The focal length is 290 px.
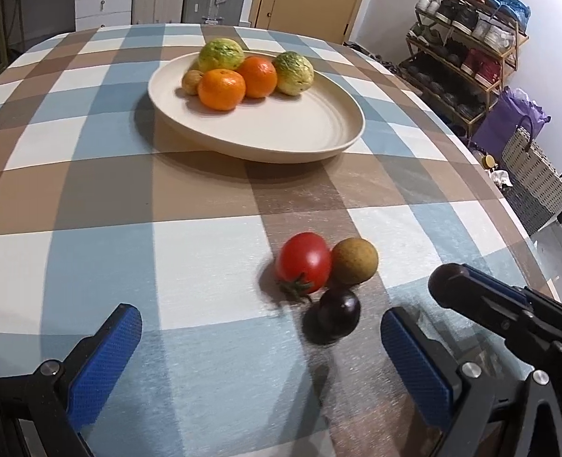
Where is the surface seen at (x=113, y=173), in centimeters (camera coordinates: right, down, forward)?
(-13.3, -4.4, 19.9)

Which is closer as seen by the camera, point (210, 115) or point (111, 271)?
point (111, 271)

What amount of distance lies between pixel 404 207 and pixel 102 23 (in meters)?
2.21

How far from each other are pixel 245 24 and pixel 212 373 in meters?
3.04

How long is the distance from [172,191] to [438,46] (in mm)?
2223

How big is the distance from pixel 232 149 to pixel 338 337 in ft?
0.49

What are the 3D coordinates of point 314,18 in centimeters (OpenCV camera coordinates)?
(40.2, -220.6, 245.6)

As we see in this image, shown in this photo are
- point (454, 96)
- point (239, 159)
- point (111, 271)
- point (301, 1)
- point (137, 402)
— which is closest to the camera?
point (137, 402)

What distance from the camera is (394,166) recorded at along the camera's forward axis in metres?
0.31

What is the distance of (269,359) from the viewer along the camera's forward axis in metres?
0.15

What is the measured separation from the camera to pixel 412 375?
0.267ft

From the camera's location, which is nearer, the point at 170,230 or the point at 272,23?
the point at 170,230

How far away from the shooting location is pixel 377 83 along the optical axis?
49.5 cm

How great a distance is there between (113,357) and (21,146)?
10.10 inches

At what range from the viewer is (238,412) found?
0.13m

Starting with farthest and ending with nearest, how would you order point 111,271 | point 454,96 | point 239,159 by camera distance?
point 454,96
point 239,159
point 111,271

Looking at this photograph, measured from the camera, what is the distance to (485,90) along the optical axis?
128.5cm

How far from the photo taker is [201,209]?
201 mm

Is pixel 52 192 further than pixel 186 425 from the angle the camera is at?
Yes

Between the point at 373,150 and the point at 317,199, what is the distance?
5.05 inches

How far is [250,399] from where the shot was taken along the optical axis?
0.435ft

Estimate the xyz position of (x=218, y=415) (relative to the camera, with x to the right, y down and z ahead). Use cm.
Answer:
(-3.0, 9.6, 12.3)

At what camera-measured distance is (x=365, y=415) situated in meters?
0.14
